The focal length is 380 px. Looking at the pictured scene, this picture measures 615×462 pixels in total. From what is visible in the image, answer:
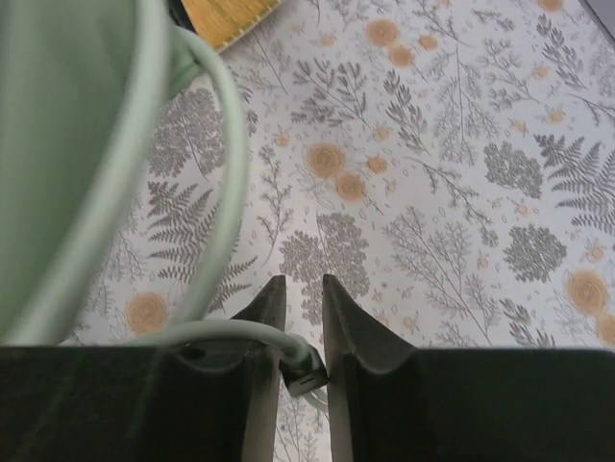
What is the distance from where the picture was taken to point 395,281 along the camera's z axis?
14.49 inches

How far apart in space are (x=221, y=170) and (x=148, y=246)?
10.9 centimetres

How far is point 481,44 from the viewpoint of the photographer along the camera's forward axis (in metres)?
0.442

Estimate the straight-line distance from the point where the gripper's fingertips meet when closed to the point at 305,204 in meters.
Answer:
0.248

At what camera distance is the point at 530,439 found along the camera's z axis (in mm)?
29

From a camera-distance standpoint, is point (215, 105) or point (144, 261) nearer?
point (144, 261)

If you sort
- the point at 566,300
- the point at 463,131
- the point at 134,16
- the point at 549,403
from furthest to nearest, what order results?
the point at 463,131 > the point at 566,300 > the point at 134,16 > the point at 549,403

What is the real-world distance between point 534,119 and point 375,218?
0.705 feet

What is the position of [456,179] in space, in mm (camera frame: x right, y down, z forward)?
(157, -58, 396)

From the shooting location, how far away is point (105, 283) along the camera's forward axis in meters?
0.374

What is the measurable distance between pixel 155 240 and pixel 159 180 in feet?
0.217

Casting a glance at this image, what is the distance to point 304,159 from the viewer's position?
1.331 ft

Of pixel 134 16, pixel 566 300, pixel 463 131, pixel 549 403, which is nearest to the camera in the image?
pixel 549 403

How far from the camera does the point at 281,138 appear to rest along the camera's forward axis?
1.356 feet

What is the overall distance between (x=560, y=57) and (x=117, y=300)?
55.6cm

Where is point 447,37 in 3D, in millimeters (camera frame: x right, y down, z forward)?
(166, -236, 446)

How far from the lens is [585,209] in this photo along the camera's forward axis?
1.259 ft

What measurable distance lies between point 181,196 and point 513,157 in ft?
1.169

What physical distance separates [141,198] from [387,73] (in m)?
0.308

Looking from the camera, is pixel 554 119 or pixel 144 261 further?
pixel 554 119

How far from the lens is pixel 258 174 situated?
40.2cm

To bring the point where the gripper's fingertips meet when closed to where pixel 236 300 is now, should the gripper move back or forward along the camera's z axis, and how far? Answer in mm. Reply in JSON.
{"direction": "forward", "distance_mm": 217}

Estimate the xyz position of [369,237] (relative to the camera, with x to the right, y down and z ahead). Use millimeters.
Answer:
(62, 2, 381)

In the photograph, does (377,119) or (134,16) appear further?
(377,119)

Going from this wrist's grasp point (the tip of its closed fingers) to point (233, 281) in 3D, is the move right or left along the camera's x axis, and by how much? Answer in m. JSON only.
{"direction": "left", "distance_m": 0.072}

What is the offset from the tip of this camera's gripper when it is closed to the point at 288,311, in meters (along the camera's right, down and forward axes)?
(-0.017, 0.054, 0.213)

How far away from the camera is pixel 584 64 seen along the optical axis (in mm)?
432
